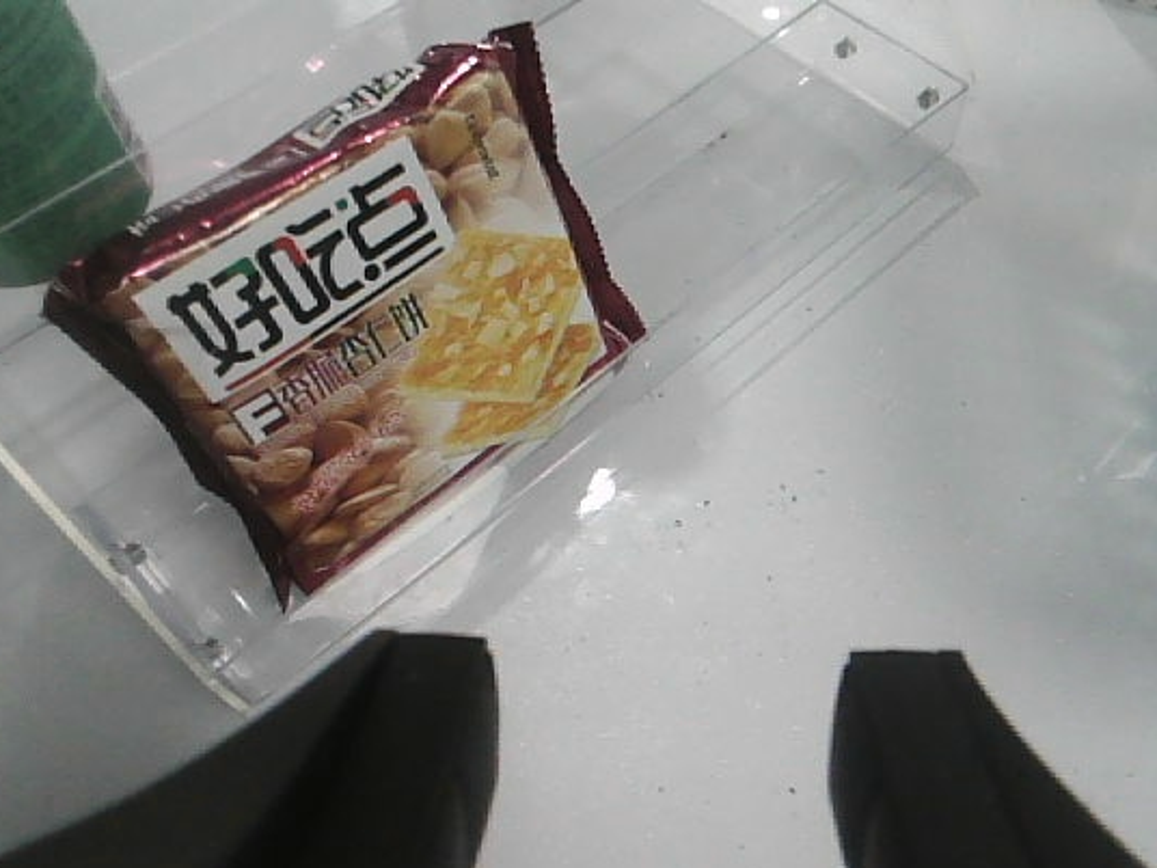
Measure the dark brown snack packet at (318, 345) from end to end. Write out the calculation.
Real size ≈ 13.5 cm
Endpoints: (175, 437), (570, 186)
Size in pixels = sqrt((570 - 175)^2 + (437 - 186)^2) = 468 px
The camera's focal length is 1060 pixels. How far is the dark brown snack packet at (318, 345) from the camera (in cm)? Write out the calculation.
Depth = focal length * real size / size in pixels = 1060 * 13.5 / 468 = 30.6 cm
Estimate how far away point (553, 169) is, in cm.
32.0
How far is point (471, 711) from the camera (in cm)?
10.4
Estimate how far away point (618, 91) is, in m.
0.470
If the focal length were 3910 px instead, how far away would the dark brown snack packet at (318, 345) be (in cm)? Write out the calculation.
Depth = focal length * real size / size in pixels = 3910 * 13.5 / 468 = 112.8 cm
